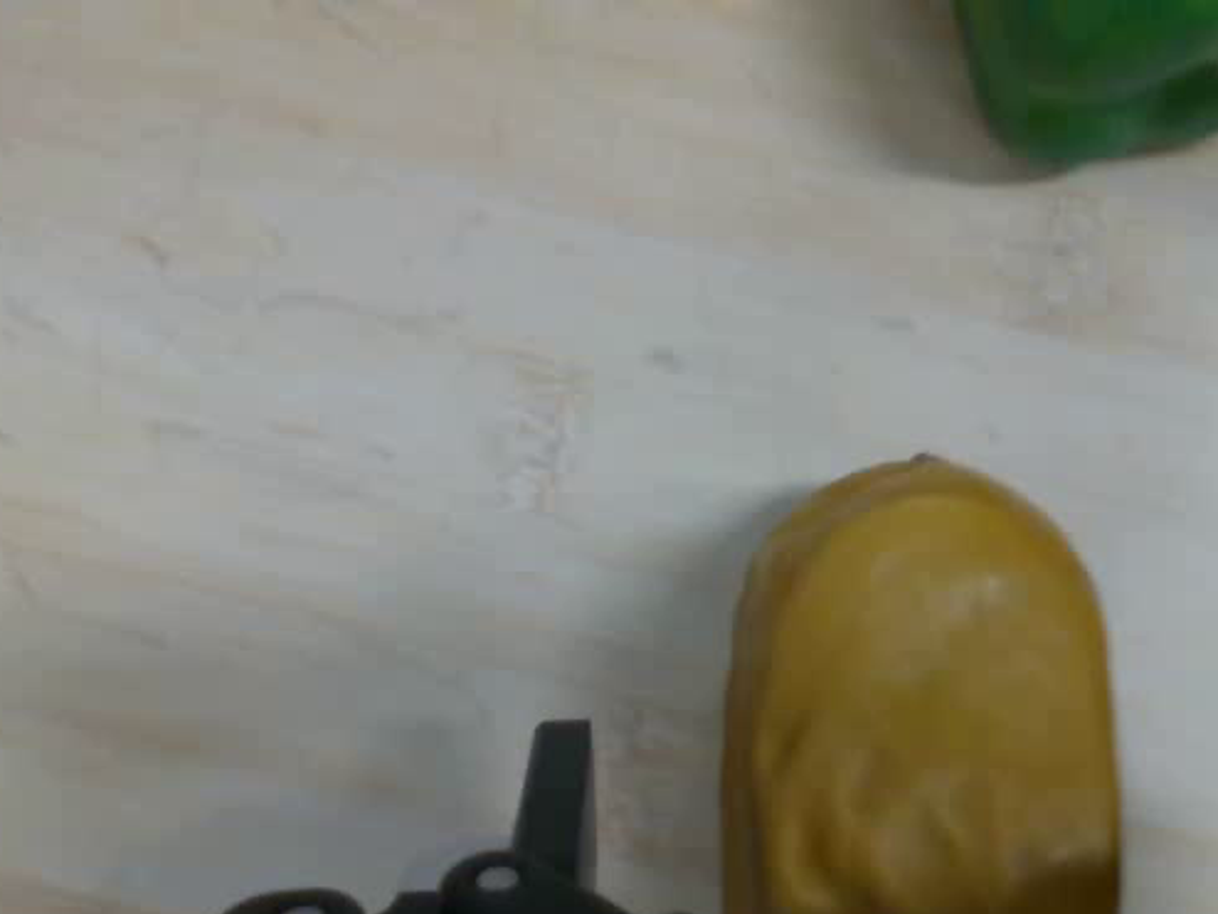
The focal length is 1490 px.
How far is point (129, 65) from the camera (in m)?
0.24
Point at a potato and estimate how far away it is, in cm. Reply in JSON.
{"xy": [925, 735], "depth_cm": 18.9}
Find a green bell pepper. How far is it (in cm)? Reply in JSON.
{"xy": [1164, 62], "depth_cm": 20.1}
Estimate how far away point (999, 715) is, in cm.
19.0
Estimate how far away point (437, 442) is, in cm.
23.6
